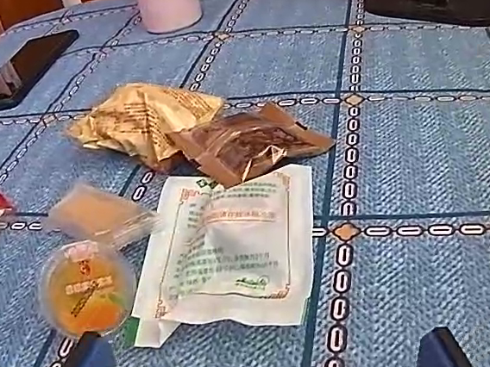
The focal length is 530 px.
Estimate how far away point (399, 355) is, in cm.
20.3
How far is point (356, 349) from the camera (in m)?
0.209
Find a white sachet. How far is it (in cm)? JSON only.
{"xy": [229, 250], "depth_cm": 24.2}
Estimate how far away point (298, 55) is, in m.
0.425
